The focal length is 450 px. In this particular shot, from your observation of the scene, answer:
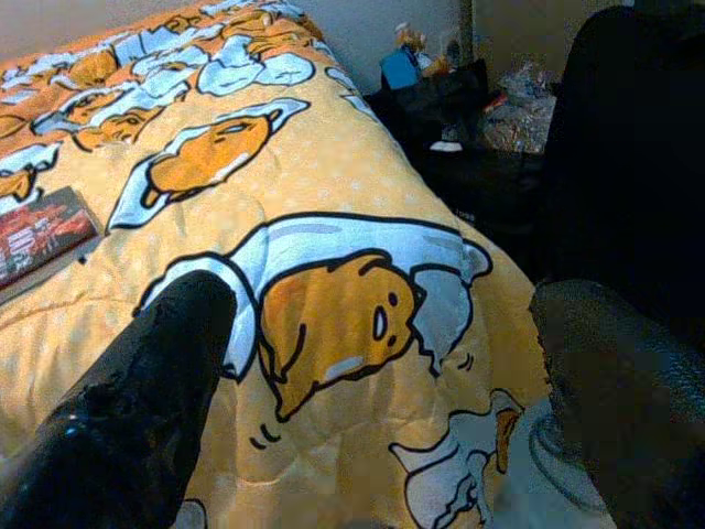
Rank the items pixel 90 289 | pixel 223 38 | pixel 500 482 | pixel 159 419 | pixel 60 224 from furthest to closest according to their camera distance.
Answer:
pixel 223 38 > pixel 500 482 > pixel 60 224 > pixel 90 289 > pixel 159 419

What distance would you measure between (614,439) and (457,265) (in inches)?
13.24

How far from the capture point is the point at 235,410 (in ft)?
1.229

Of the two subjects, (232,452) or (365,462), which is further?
(365,462)

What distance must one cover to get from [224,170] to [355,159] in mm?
132

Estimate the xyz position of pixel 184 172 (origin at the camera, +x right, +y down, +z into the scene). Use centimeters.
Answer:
(-16.7, -9.4, 46.4)

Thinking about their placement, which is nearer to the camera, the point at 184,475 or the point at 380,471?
the point at 184,475

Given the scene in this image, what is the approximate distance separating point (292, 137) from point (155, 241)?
0.173 m

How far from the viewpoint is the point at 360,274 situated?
37.3 centimetres

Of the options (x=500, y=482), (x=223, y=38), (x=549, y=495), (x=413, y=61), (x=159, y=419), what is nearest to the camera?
(x=159, y=419)

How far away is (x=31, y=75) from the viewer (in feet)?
3.564

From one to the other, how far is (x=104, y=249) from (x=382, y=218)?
0.807 feet

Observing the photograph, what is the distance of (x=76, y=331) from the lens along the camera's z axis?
368 millimetres

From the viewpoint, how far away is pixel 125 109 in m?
0.674

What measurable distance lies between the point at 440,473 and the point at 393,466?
50 millimetres

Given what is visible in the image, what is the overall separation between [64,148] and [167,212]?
0.986 feet

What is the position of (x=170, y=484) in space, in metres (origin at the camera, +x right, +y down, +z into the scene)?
(-0.027, 0.033, 0.069)

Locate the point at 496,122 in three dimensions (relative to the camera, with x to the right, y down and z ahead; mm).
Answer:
(337, -323, 1039)

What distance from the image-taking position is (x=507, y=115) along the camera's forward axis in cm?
102.8

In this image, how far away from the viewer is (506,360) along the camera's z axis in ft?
1.581

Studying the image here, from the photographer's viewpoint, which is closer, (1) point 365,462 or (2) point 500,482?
(1) point 365,462

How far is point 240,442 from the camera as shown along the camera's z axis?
1.274 feet

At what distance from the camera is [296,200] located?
39.8cm
